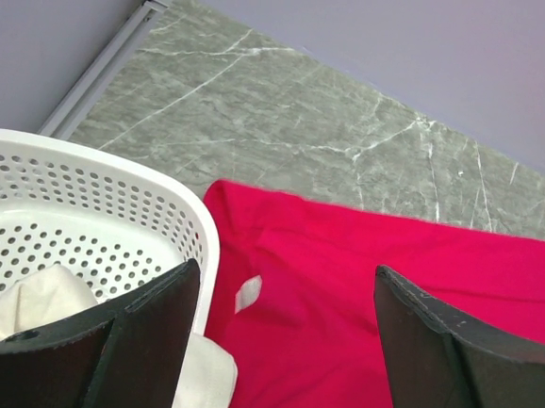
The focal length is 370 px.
Would you need to subtract from the basket at x=85, y=209's x-coordinate to reach the centre's x?
[A] no [B] yes
A
In a list sorted by increasing x-coordinate, would an object exactly at the image centre come before or after the basket at x=85, y=209?
[A] after [B] before
A
